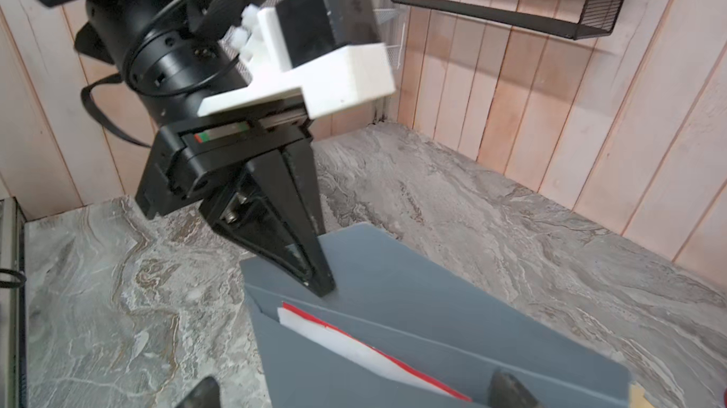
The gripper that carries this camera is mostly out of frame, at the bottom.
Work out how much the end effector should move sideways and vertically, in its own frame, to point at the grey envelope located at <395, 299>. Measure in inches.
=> right: 0.6 in; down: 1.5 in
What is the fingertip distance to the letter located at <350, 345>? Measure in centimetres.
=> approx. 10.3 cm
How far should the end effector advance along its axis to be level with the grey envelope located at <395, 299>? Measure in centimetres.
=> approx. 7.7 cm
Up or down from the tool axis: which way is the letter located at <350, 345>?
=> down
